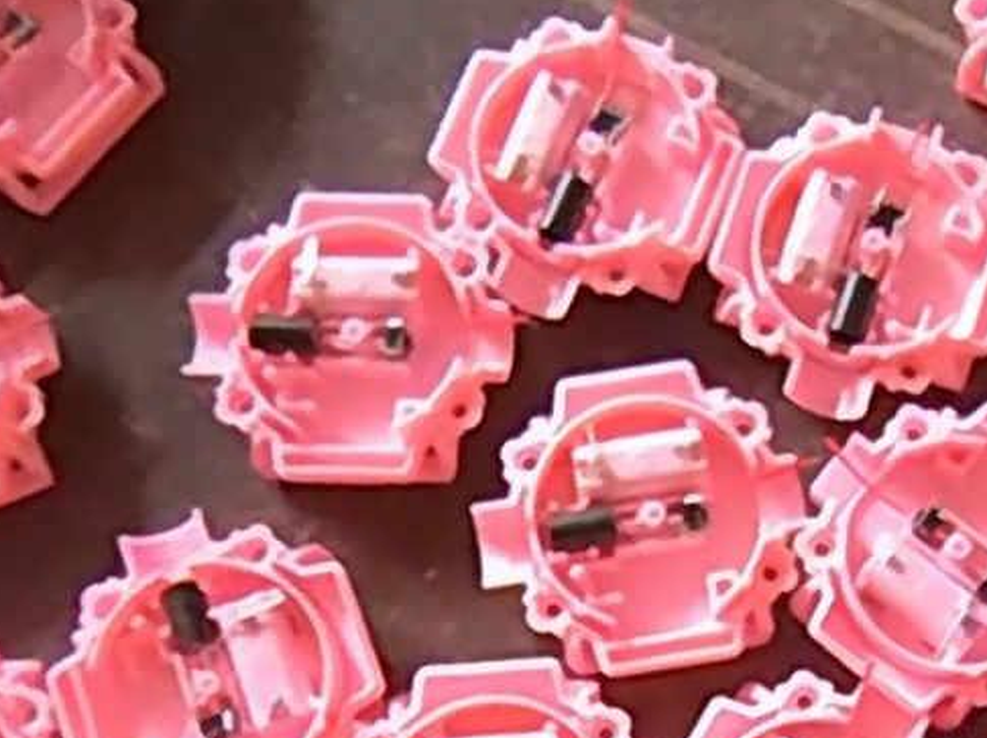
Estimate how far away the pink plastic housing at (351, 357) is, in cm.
27.4
